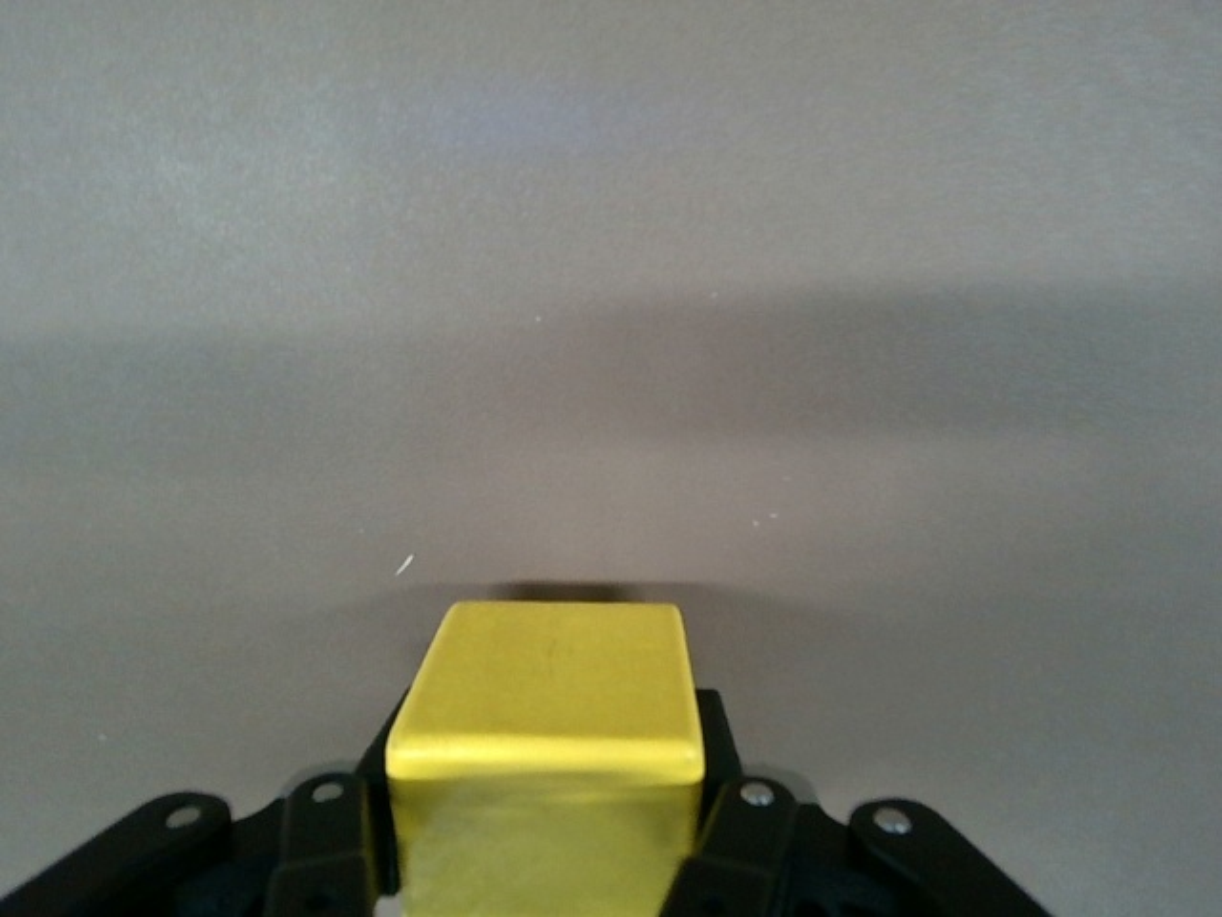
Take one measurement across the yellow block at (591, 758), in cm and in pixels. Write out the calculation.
Physical size ~ 5.0 cm
Opposite edges: (384, 758), (705, 758)
Apparent size = 705 - 384 = 321 px
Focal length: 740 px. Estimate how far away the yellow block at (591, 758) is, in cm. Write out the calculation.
Depth = focal length * physical size / apparent size = 740 * 5.0 / 321 = 11.5 cm
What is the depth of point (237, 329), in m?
0.16
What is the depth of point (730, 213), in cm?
15.2
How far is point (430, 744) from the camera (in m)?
0.12
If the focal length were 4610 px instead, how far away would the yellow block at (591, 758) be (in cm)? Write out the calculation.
Depth = focal length * physical size / apparent size = 4610 * 5.0 / 321 = 71.8 cm
